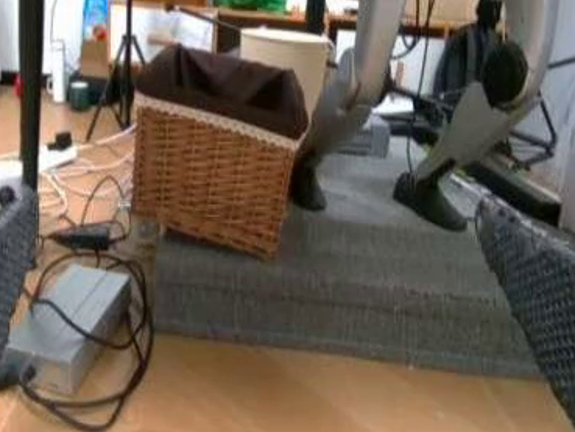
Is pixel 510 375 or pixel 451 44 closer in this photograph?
pixel 510 375

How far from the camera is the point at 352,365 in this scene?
95.7cm

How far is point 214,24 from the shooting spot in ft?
7.030

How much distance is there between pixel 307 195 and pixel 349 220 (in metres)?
0.112

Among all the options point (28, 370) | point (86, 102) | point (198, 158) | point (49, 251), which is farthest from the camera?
point (86, 102)

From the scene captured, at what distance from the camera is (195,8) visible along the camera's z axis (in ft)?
7.210

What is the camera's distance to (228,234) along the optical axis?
0.966 metres

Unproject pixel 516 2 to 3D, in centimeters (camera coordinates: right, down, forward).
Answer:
(44.1, -31.4, 105.9)

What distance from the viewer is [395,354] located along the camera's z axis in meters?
0.982

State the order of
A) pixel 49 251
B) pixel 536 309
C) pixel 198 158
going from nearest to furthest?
1. pixel 536 309
2. pixel 198 158
3. pixel 49 251

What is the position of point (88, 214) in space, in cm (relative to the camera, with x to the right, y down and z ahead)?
(-54.3, -0.3, 130.6)

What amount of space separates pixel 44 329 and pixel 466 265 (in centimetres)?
81.0

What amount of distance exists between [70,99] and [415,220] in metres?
1.643

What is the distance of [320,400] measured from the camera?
0.868m

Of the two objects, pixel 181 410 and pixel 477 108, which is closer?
pixel 181 410

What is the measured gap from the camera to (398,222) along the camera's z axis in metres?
1.223

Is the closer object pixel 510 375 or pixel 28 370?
pixel 28 370

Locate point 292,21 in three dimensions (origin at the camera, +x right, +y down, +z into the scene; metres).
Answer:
(0.014, -0.640, 2.225)

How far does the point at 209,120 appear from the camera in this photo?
898 millimetres

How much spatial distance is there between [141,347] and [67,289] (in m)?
0.170

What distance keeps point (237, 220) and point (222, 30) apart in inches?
56.95

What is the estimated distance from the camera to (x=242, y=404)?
0.824 meters

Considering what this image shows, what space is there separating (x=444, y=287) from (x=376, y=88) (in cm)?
31.5
